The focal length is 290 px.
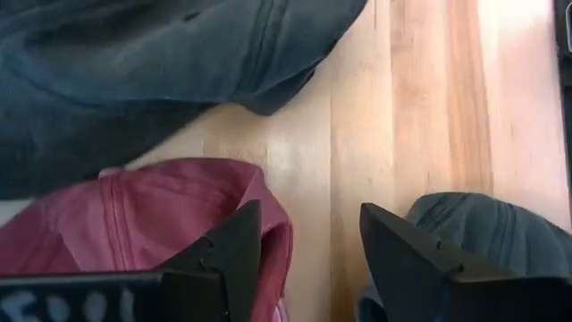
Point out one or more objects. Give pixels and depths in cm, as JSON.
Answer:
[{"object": "maroon cap", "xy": [134, 215], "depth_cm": 16.2}]

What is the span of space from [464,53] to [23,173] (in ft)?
1.00

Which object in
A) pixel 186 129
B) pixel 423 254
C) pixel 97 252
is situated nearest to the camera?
pixel 423 254

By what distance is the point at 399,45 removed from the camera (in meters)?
0.21

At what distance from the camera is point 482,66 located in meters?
0.22

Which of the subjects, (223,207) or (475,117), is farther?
(475,117)

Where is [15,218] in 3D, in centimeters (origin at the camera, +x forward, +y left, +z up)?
(16.3, 15.5, -3.1)

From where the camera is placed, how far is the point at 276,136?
7.66 inches

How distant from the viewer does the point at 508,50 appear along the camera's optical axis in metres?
0.22

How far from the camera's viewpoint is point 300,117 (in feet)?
0.65

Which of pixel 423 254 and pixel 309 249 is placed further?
pixel 309 249

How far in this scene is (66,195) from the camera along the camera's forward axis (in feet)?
0.55

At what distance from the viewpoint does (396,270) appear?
0.08 meters

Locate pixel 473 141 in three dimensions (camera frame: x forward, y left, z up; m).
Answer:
(0.210, -0.135, 0.016)

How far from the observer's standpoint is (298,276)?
0.19 m

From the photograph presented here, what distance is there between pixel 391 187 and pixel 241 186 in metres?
0.10

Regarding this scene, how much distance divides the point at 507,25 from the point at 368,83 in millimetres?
124

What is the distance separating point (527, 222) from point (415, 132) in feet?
0.28
